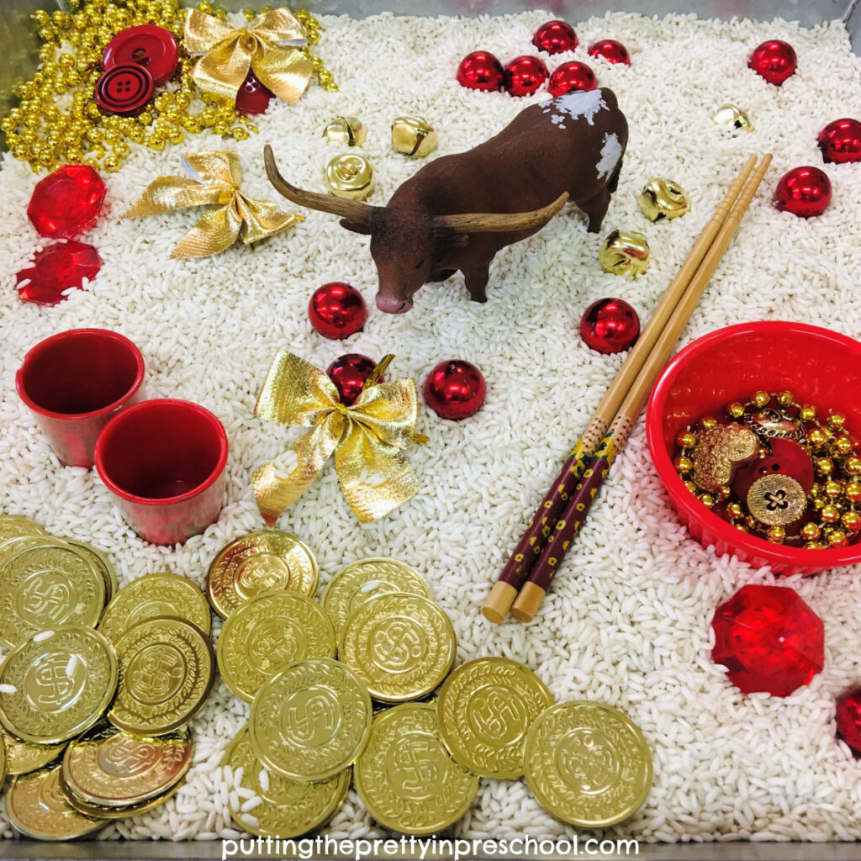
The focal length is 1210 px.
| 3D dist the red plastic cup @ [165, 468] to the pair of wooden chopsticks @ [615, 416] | 177 millimeters |
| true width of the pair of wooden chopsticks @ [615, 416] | 15 millimeters |
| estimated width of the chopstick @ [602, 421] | 7 millimeters |
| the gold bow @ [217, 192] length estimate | 70 millimeters |
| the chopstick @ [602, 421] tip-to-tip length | 204 millimeters |
